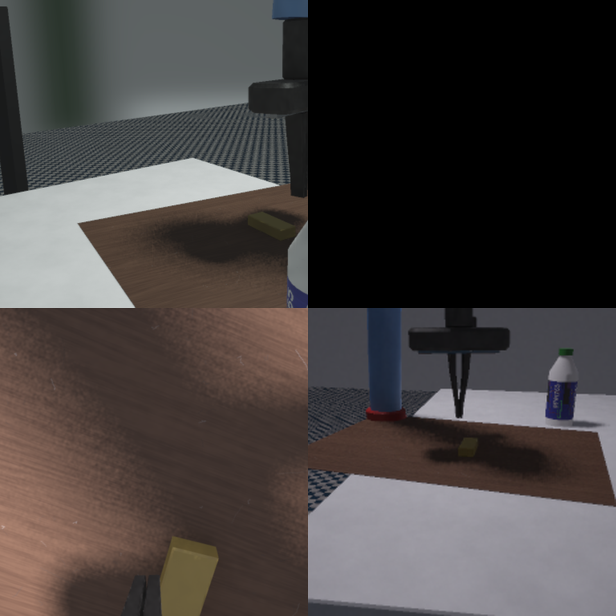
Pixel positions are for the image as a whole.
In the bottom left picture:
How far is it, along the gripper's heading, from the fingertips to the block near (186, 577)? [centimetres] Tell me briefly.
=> The block near (186, 577) is 3.7 cm ahead.
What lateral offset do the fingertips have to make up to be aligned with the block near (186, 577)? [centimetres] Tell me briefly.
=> 1.7 cm to the right, approximately.
